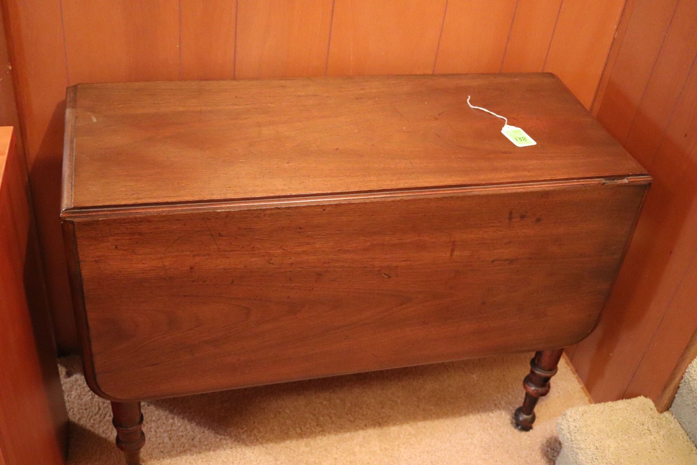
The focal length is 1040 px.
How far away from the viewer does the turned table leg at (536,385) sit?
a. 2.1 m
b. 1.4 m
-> a.
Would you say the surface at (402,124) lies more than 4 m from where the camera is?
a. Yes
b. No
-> b.
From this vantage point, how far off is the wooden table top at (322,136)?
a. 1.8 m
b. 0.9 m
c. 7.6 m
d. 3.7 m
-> a.
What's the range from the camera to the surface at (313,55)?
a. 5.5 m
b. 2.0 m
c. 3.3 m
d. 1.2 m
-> b.
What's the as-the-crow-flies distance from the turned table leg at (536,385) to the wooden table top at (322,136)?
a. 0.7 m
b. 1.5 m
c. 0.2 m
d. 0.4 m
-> a.
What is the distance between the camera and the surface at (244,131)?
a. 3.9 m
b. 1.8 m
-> b.
